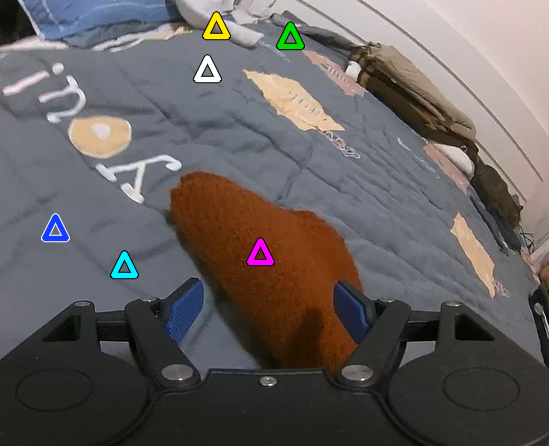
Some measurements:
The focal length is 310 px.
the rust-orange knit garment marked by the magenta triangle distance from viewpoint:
19.6 centimetres
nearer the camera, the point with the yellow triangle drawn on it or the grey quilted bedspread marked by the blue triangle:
the grey quilted bedspread marked by the blue triangle
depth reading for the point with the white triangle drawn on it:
43.4 centimetres
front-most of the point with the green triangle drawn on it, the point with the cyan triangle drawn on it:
the point with the cyan triangle drawn on it
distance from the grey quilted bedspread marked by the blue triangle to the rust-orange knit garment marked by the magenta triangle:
14.2 centimetres
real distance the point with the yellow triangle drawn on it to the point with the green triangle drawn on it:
52.5 centimetres
